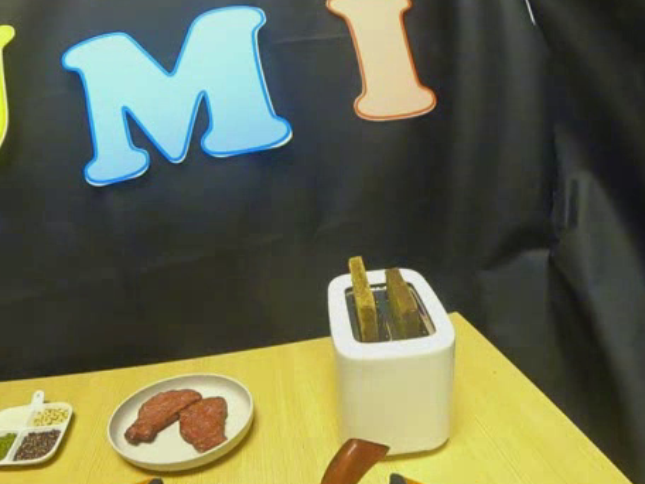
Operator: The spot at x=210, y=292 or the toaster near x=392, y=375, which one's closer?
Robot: The toaster near x=392, y=375
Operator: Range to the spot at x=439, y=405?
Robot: 17 inches
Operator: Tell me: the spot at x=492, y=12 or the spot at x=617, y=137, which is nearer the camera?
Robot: The spot at x=617, y=137
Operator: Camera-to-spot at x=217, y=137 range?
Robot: 29 inches
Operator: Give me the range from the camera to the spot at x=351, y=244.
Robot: 33 inches
